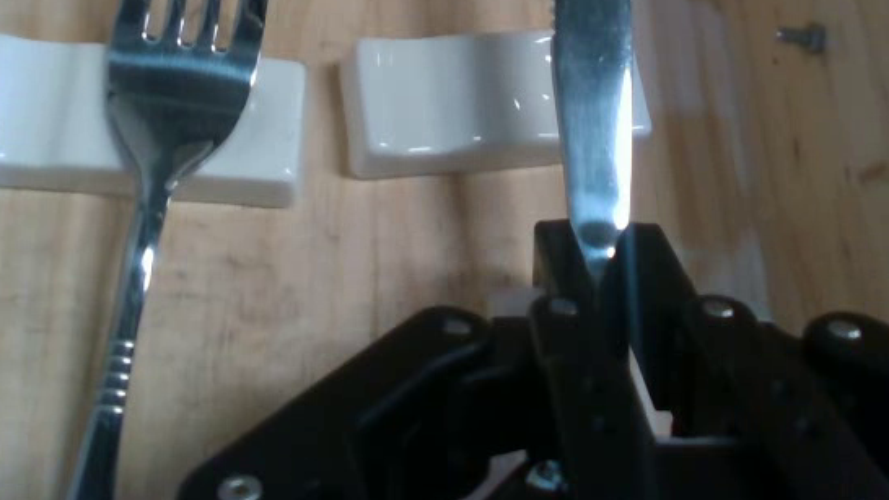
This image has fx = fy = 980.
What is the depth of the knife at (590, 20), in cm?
17.5
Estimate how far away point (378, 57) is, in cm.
23.9
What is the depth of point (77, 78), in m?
0.221
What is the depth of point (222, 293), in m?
0.225
